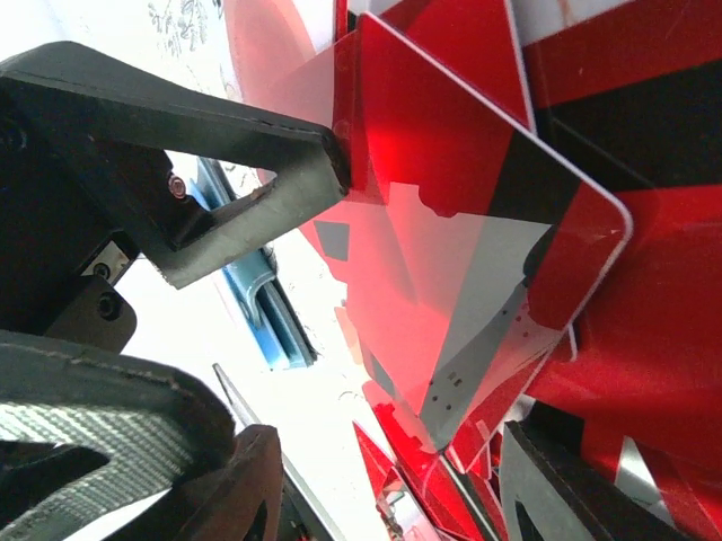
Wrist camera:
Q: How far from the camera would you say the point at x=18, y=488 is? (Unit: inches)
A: 3.1 inches
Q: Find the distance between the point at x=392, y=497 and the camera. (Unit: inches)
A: 7.6 inches
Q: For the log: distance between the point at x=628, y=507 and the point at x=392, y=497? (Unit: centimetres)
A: 15.0 centimetres
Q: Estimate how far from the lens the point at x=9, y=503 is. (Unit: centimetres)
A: 7.9 centimetres
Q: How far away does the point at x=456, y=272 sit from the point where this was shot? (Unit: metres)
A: 0.084 metres
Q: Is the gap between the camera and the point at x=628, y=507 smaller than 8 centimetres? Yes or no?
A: yes
